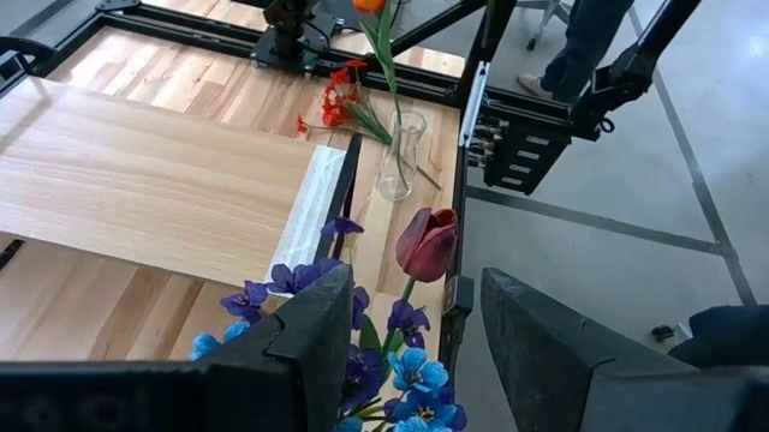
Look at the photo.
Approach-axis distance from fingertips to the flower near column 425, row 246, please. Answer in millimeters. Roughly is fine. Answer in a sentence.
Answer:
Moving straight along its axis, the tool tip reaches the level of the flower near column 425, row 246 after 111 mm.
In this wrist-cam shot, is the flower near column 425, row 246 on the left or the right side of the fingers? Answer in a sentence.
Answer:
Horizontally, the flower near column 425, row 246 is offset from the gripper to the right.
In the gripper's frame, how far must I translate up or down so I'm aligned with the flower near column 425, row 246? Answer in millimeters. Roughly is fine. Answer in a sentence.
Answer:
The up/down offset of the flower near column 425, row 246 from the tool axis, in the gripper's own frame, is 37 mm down.
